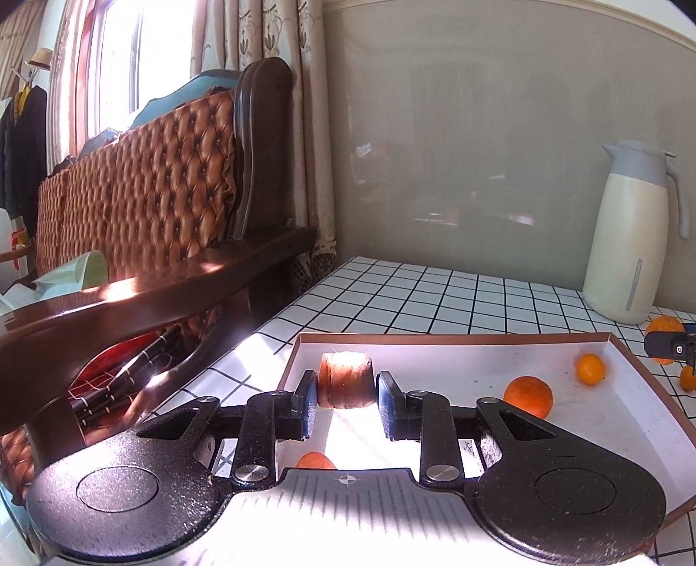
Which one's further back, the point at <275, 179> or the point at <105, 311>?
The point at <275, 179>
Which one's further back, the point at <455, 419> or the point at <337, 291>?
The point at <337, 291>
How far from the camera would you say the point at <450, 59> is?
44.8 cm
